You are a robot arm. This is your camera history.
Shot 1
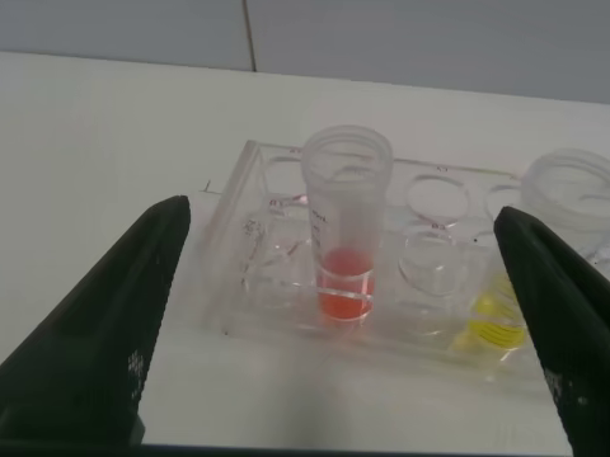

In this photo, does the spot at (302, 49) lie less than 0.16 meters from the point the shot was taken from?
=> No
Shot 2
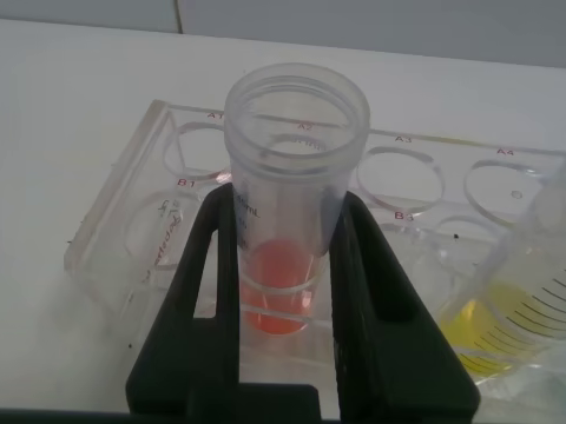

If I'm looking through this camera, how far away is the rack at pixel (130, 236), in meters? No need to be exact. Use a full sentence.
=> The camera sees the rack at pixel (130, 236) at a depth of 0.20 meters.
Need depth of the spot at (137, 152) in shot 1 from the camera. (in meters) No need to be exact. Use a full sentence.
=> Relative to the camera, the spot at (137, 152) in shot 1 sits at a depth of 0.33 meters.
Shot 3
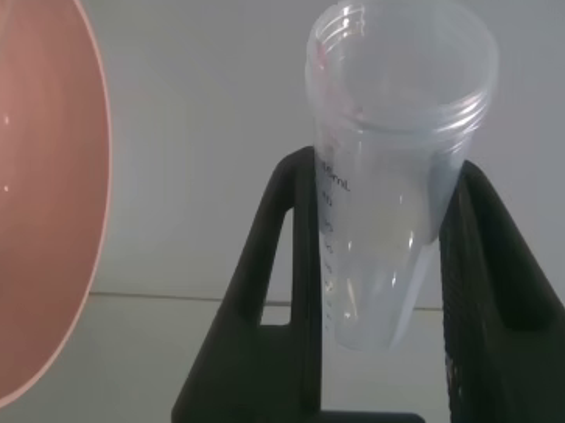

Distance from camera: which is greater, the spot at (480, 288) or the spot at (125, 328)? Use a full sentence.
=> Comparing the spot at (480, 288) with the spot at (125, 328), the object at greater depth is the spot at (125, 328).
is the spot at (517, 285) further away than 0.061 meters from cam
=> Yes
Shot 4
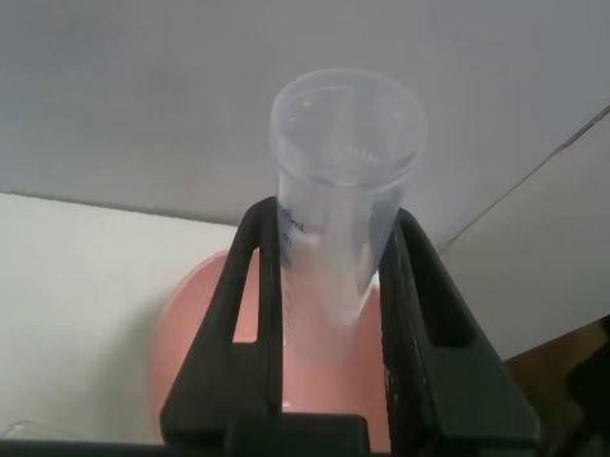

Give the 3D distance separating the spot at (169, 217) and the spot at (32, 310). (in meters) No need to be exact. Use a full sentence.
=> The distance of the spot at (169, 217) from the spot at (32, 310) is about 0.11 meters.
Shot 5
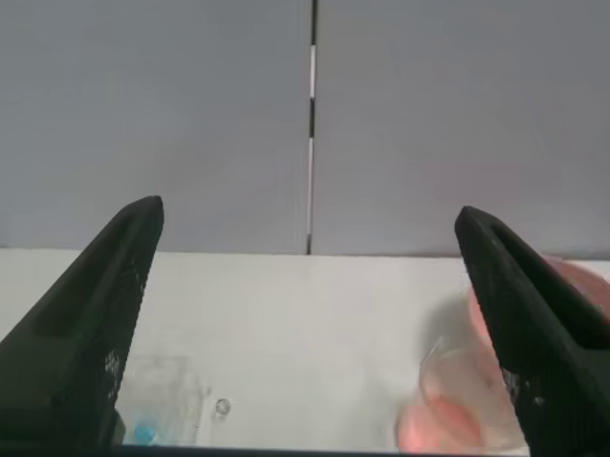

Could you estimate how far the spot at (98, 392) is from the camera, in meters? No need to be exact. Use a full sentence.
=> The range from the camera to the spot at (98, 392) is 0.08 meters.
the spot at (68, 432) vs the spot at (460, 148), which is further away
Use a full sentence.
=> Of the spot at (68, 432) and the spot at (460, 148), the more distant from the viewpoint is the spot at (460, 148).
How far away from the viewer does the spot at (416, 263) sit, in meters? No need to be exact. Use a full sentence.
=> In camera coordinates, the spot at (416, 263) has a depth of 0.50 meters.
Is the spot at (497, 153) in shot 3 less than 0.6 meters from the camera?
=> Yes
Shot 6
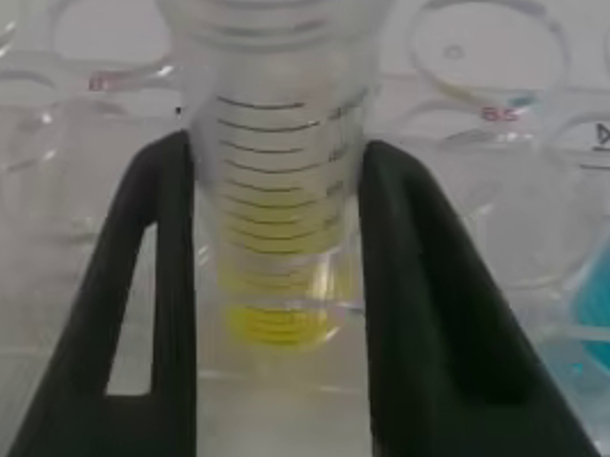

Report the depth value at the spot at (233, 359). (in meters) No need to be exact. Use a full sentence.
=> In this image, the depth of the spot at (233, 359) is roughly 0.18 meters.
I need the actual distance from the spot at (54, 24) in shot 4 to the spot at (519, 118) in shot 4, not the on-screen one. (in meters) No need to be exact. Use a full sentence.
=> The distance from the spot at (54, 24) in shot 4 to the spot at (519, 118) in shot 4 is 0.27 meters.
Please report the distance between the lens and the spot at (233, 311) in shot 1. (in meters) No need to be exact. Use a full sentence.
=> Relative to the camera, the spot at (233, 311) in shot 1 sits at a depth of 0.24 meters.
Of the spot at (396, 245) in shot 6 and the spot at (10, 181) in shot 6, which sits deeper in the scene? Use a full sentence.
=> Depth comparison of the spot at (396, 245) in shot 6 and the spot at (10, 181) in shot 6: the farther is the spot at (10, 181) in shot 6.
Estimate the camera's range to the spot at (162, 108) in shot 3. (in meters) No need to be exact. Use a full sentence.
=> The spot at (162, 108) in shot 3 has a depth from the camera of 0.31 meters.
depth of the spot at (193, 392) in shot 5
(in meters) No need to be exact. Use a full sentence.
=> The spot at (193, 392) in shot 5 lies at roughly 0.39 meters from the camera.
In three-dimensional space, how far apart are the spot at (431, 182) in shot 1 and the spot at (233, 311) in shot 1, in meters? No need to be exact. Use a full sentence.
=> The segment joining the spot at (431, 182) in shot 1 and the spot at (233, 311) in shot 1 has a length of 0.16 meters.
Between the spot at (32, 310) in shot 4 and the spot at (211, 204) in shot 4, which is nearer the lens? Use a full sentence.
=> Between the spot at (211, 204) in shot 4 and the spot at (32, 310) in shot 4, the lens is nearest to the spot at (32, 310) in shot 4.
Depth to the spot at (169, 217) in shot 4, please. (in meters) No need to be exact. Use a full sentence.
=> The camera is separated from the spot at (169, 217) in shot 4 by 0.31 meters.
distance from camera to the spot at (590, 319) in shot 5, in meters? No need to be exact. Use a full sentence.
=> The camera is separated from the spot at (590, 319) in shot 5 by 0.09 meters.
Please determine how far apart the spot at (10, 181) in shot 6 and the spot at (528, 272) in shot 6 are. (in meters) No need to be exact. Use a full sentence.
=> The real-world distance between the spot at (10, 181) in shot 6 and the spot at (528, 272) in shot 6 is approximately 0.14 meters.
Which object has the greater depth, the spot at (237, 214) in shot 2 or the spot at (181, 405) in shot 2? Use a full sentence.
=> Seen from the camera, of the spot at (237, 214) in shot 2 and the spot at (181, 405) in shot 2 the further one is the spot at (237, 214) in shot 2.
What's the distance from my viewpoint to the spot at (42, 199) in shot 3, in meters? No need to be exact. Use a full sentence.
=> From the lens, the spot at (42, 199) in shot 3 is about 0.24 meters away.
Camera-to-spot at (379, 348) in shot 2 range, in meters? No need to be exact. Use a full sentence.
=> The photo places the spot at (379, 348) in shot 2 at a depth of 0.08 meters.
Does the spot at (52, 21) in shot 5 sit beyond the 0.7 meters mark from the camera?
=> No
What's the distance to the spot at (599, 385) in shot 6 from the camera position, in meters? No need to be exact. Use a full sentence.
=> The spot at (599, 385) in shot 6 lies at roughly 0.17 meters from the camera.
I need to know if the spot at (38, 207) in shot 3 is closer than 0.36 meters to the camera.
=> Yes
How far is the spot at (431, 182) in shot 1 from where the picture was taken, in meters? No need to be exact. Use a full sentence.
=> The spot at (431, 182) in shot 1 is at a depth of 0.29 meters.
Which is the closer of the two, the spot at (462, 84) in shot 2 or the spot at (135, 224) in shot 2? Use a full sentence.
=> Comparing the spot at (462, 84) in shot 2 and the spot at (135, 224) in shot 2, the smaller distance from the camera belongs to the spot at (135, 224) in shot 2.
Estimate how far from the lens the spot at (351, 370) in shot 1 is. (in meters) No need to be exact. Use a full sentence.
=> The estimated depth of the spot at (351, 370) in shot 1 from the camera is 0.21 meters.
